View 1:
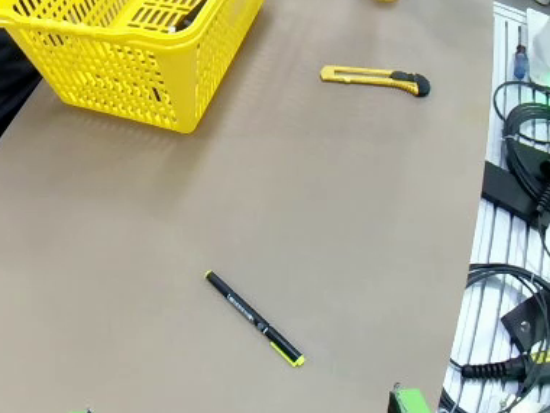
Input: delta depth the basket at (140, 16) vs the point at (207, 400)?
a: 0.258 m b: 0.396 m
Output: a
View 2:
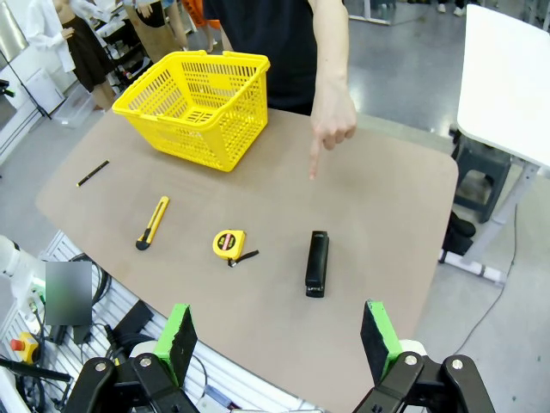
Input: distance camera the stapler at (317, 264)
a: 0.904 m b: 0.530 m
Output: b
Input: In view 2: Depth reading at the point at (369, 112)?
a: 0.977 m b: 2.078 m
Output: b
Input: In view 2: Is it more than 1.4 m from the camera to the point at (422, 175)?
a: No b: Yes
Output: a
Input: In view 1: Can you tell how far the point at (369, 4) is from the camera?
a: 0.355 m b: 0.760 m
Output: b
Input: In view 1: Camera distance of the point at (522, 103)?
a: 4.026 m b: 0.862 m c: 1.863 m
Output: b
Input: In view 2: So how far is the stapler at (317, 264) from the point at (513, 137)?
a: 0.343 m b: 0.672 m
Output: b
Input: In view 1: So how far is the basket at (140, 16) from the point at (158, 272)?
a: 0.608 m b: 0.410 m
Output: b
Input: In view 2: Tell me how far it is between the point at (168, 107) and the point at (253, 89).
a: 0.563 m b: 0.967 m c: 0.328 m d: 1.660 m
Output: c
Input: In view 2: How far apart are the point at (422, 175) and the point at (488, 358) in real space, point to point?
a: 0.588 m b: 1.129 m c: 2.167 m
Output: b
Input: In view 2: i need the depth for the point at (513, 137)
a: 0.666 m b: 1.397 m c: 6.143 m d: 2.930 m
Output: a
